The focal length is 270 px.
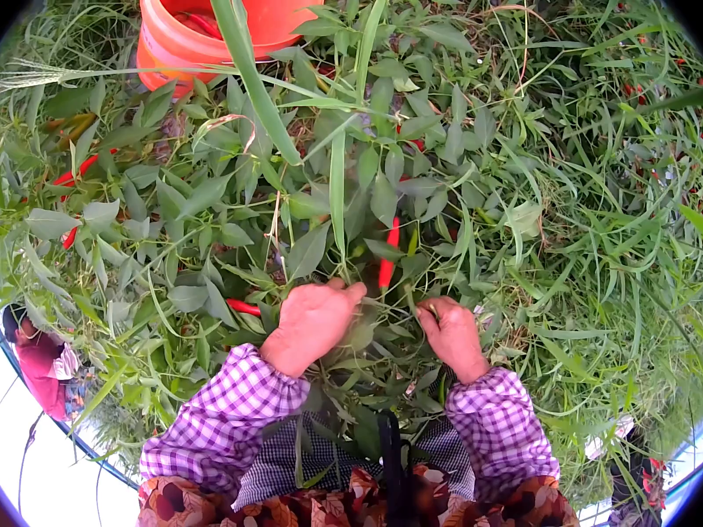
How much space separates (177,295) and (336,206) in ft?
0.814

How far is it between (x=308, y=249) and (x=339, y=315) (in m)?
0.081

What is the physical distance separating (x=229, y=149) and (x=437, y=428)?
52.6 centimetres

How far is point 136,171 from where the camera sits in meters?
0.240

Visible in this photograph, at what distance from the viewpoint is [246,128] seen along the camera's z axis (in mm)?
205

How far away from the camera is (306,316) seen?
11.40 inches

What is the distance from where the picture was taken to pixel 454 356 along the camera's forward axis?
309 mm

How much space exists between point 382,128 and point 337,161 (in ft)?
0.474

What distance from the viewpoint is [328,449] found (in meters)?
0.338

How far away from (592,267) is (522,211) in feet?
0.619

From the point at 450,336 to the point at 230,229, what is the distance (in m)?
0.299

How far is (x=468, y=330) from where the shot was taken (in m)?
0.317

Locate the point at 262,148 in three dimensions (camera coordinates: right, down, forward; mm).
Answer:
(-83, -107, 224)

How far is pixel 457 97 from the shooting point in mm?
319

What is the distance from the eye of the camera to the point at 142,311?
25.4 centimetres

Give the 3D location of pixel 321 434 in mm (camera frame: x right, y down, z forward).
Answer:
(-45, 266, 356)

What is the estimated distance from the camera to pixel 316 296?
300 millimetres

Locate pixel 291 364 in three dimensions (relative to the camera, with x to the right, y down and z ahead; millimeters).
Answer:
(-62, 106, 264)
